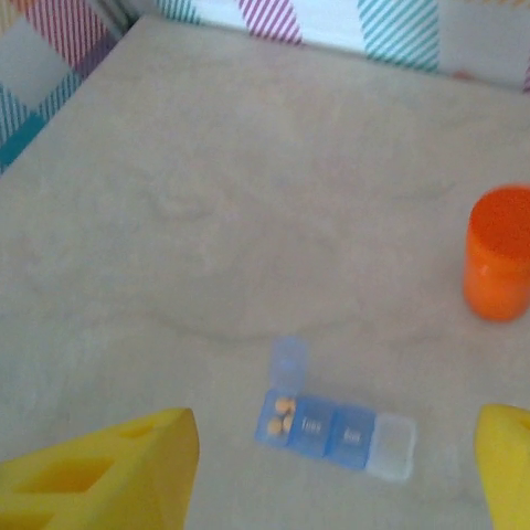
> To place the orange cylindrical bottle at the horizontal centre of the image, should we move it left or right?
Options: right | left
left
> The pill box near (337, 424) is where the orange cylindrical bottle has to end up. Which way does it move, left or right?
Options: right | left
left
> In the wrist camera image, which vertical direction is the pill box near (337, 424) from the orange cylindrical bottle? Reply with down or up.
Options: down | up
down
